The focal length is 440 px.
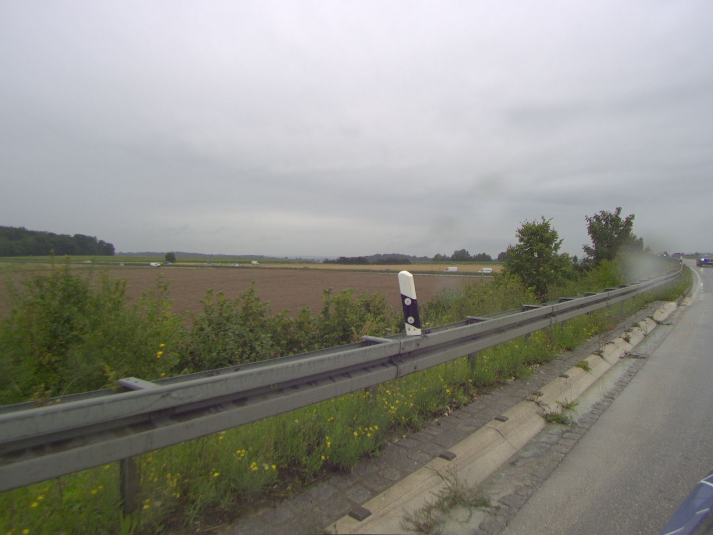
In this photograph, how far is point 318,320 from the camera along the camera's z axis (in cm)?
1026

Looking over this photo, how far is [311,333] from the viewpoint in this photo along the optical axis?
10.0m

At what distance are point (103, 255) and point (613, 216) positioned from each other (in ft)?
120

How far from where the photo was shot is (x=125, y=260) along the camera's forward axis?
5530 millimetres

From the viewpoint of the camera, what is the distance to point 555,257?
2213cm

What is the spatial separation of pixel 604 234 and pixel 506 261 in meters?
14.6

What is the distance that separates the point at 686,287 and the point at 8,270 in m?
22.9

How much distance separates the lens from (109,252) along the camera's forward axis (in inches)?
211

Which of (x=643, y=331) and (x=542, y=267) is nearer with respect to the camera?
(x=643, y=331)

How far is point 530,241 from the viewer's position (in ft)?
76.1

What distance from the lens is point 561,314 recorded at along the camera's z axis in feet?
22.6

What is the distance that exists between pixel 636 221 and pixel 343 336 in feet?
104

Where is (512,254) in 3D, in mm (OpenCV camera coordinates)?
(8207, -652, 23132)

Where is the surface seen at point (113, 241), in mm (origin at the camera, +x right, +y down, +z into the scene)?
(-3047, -315, 5577)

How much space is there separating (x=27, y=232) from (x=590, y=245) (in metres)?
35.5

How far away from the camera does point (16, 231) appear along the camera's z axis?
15.5 feet

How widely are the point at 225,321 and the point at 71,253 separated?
4.33 meters

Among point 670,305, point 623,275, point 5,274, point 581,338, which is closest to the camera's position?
point 5,274

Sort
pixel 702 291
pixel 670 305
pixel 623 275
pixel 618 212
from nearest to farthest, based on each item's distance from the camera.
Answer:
pixel 670 305, pixel 702 291, pixel 623 275, pixel 618 212

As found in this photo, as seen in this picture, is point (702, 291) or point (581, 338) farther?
point (702, 291)

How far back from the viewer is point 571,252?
22.6 metres

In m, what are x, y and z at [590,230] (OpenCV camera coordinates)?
(18.31, -2.77, 34.39)

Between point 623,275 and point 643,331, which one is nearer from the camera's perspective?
point 643,331
